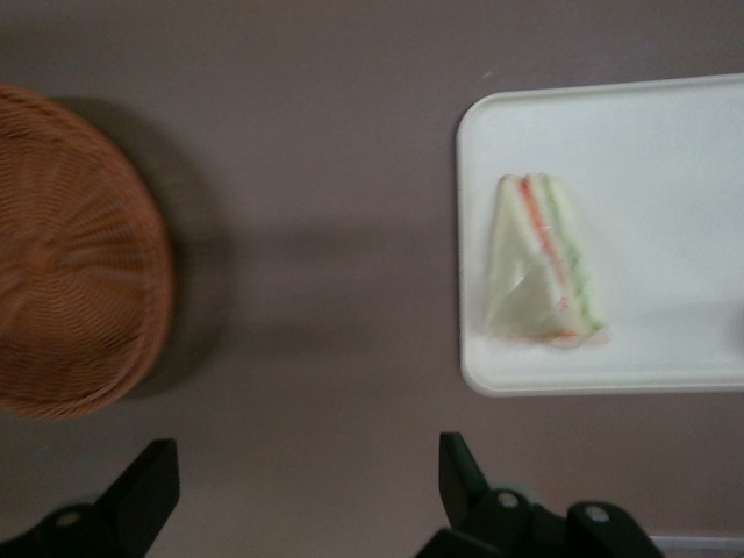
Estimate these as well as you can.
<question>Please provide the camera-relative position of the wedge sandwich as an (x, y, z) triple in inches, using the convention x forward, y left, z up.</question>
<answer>(15.7, -5.8, 0.8)</answer>
